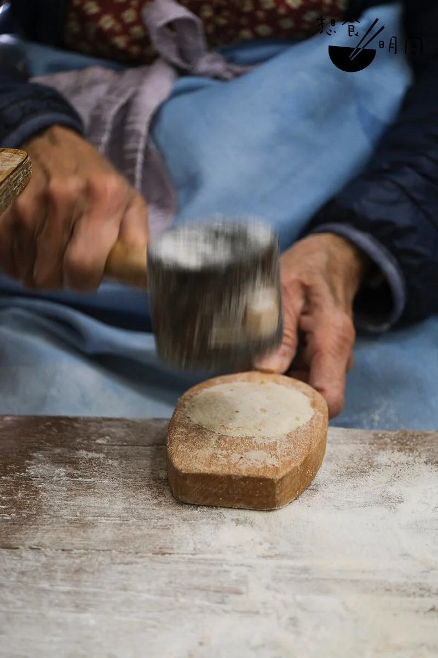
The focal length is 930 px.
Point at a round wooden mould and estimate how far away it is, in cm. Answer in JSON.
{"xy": [248, 447], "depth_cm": 50.3}
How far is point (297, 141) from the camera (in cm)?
73.8
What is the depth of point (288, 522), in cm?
48.1
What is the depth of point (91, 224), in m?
0.546
